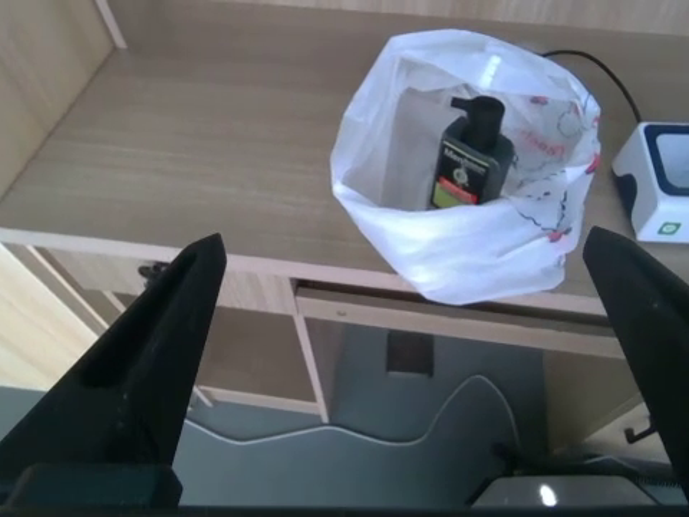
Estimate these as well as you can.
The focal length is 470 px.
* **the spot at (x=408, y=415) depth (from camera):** 1.075 m
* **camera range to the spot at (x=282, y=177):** 0.537 m
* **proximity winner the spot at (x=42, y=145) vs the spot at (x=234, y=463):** the spot at (x=42, y=145)
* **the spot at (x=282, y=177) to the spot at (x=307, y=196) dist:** 0.041 m
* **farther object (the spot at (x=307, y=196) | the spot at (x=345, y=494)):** the spot at (x=345, y=494)
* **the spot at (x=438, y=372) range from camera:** 1.131 m
